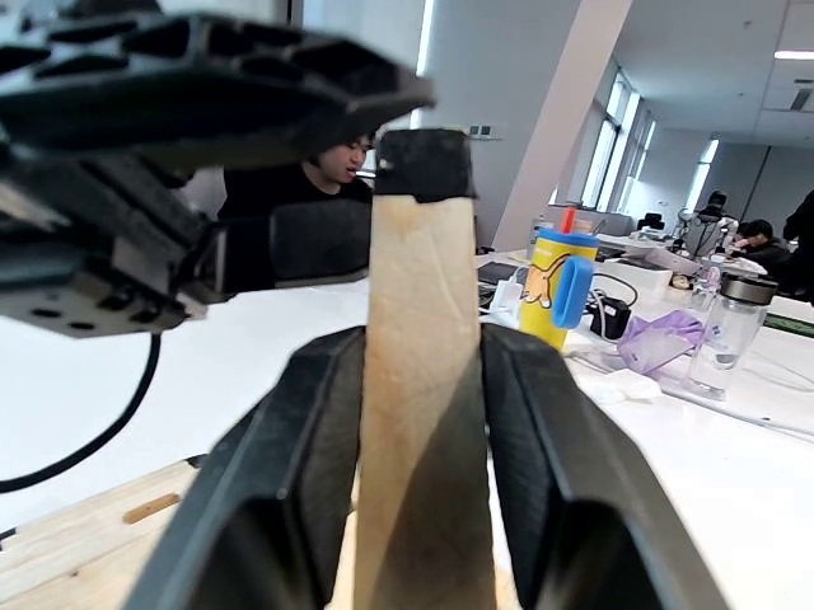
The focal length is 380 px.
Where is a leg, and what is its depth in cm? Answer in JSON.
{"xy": [420, 383], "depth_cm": 8.5}
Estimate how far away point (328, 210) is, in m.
0.14
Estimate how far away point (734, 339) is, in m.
0.56
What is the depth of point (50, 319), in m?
0.11
